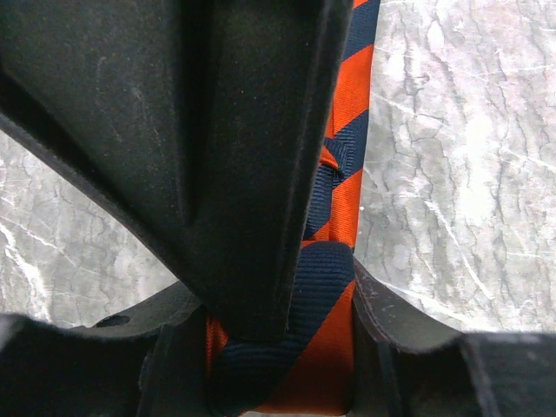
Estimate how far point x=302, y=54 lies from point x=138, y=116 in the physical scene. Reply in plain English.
The real-world distance between point x=138, y=116 and point x=302, y=54 is approximately 3.0 centimeters.
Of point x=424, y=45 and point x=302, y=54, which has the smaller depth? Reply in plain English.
Comparing how far point x=424, y=45 and point x=302, y=54 are from the camera, the nearer is point x=302, y=54.
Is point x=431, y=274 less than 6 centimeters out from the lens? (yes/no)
no
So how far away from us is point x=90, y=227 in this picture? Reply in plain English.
The estimated depth of point x=90, y=227 from the camera is 16.3 centimeters.
